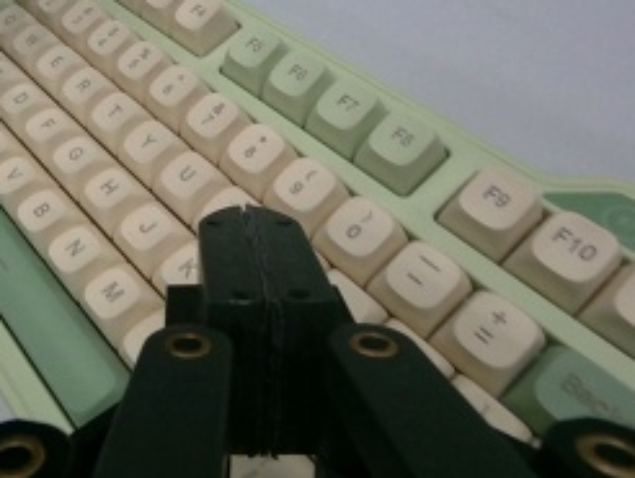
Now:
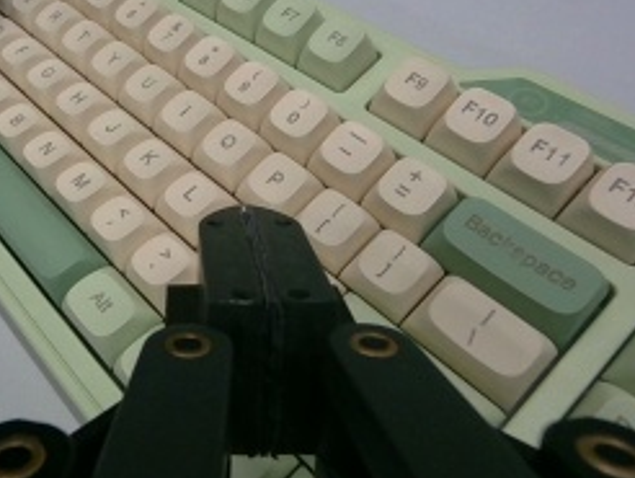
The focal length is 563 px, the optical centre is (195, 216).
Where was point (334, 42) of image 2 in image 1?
[399, 141]
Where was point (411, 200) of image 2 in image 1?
[495, 348]
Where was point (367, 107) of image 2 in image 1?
[436, 217]
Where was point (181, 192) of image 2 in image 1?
hidden
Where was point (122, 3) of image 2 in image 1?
[158, 74]
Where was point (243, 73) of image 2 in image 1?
[295, 172]
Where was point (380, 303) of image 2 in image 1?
hidden
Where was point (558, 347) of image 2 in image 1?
out of view
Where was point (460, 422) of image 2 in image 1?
on the gripper
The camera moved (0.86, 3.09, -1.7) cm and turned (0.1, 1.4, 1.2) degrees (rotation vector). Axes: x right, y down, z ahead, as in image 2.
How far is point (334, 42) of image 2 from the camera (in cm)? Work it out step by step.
In image 1: (399, 141)
Lens distortion: small
Corrected for the turn = (399, 141) rotated by (-0.1, -1.4, -1.2) degrees = (382, 139)
Disparity in y = 139 - 42 = 97 px
Pixels from centre = 139 - 216 = -77 px
Depth = (focal length × move down - pixels from centre × move ahead) / disparity = (563 × 3.09 - (-77) × (-1.7)) / 97 = (1739.67 - 130.9) / 97 = 1608.77 / 97 = 16.6 cm
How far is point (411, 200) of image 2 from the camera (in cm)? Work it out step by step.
In image 1: (495, 348)
Lens distortion: small
Corrected for the turn = (495, 348) rotated by (-0.1, -1.4, -1.2) degrees = (480, 341)
Disparity in y = 341 - 200 = 141 px
Pixels from centre = 341 - 216 = 125 px
Depth = (focal length × move down - pixels from centre × move ahead) / disparity = (563 × 3.09 - 125 × (-1.7)) / 141 = (1739.67 - (-212.5)) / 141 = 1952.17 / 141 = 13.8 cm
